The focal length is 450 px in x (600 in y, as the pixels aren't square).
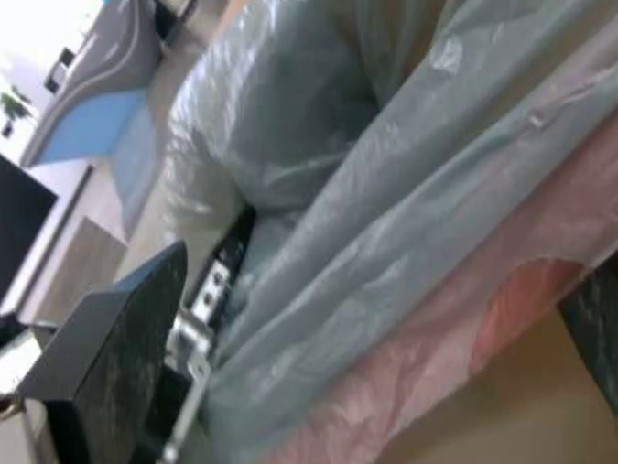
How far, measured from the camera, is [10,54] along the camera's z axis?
4.66 metres

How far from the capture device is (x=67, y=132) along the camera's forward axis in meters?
4.86

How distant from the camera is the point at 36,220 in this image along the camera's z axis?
489.2 cm

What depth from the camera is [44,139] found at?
4.82 meters

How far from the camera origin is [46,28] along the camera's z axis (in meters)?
4.72

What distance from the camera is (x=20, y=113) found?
482.1 centimetres

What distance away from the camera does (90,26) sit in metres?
4.85
